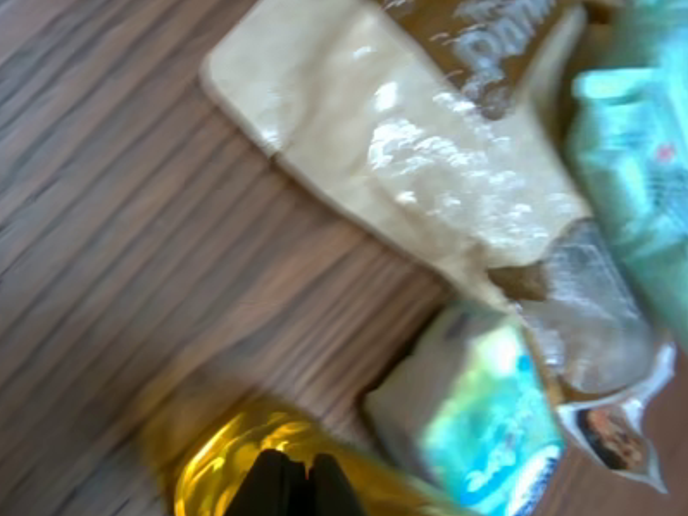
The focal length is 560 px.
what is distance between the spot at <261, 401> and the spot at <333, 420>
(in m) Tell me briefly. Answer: The distance from the spot at <261, 401> to the spot at <333, 420> is 0.029 m.
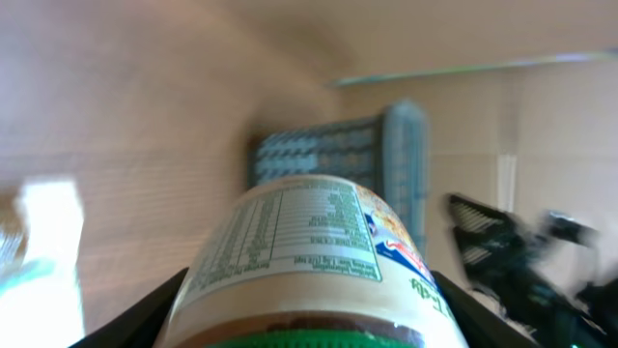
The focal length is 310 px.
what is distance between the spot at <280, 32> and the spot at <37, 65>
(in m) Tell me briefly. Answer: The distance from the spot at <280, 32> to the spot at <37, 65> is 0.403 m.
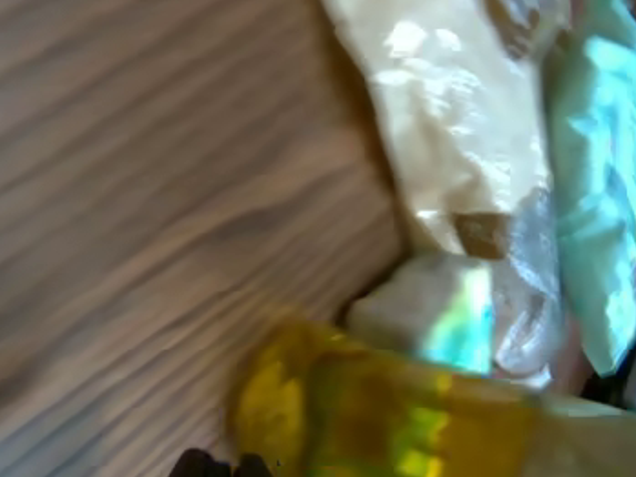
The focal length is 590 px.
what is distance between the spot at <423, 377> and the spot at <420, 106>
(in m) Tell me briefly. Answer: The distance from the spot at <423, 377> to the spot at <420, 106> is 0.074 m.
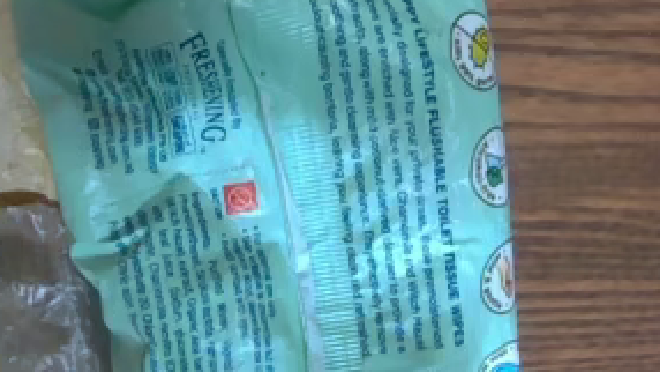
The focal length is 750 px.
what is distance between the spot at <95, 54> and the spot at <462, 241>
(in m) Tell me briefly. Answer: The distance from the spot at <95, 54> to the spot at <462, 241> is 0.065 m.
